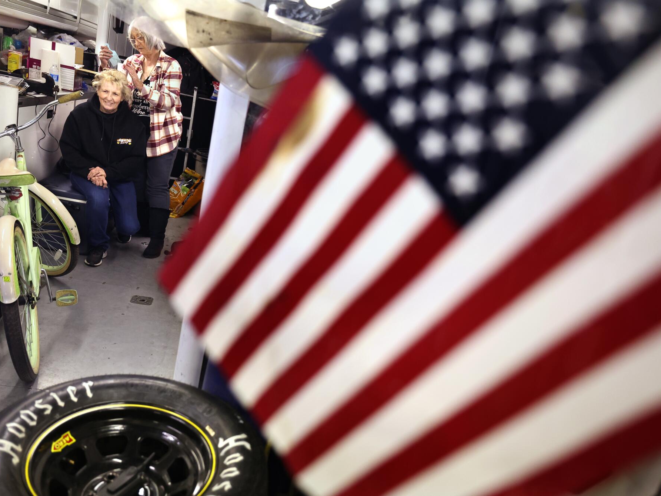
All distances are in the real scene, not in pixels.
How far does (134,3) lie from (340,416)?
1.02 meters

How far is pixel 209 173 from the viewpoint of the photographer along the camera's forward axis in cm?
173

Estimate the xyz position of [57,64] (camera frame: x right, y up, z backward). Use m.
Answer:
(-2.37, 1.59, -4.34)

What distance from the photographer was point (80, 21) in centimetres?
572

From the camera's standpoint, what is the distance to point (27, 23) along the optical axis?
193 inches

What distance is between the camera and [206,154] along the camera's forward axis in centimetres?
609

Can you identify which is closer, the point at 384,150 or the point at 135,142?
the point at 384,150

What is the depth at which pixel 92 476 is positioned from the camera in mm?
1306

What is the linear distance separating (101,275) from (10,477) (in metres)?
2.90

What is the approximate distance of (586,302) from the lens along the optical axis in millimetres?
680

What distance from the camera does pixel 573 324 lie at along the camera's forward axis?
69 cm

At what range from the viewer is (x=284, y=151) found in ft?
2.86

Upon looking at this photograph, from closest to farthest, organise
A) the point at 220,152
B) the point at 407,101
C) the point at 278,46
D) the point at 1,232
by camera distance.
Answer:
the point at 407,101, the point at 278,46, the point at 220,152, the point at 1,232

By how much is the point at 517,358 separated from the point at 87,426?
1164mm

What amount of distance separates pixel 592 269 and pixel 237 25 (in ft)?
2.82

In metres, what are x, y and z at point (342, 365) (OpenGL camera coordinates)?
(0.02, -0.20, -0.85)

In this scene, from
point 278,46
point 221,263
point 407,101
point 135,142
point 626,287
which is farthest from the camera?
point 135,142

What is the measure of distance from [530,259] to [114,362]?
2.56m

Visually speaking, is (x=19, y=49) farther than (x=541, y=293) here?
Yes

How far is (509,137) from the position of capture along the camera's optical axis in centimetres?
71

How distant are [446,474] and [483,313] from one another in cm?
26

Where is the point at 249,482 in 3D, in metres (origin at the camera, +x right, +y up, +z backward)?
(-0.19, -0.56, -1.21)

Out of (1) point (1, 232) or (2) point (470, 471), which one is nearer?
(2) point (470, 471)
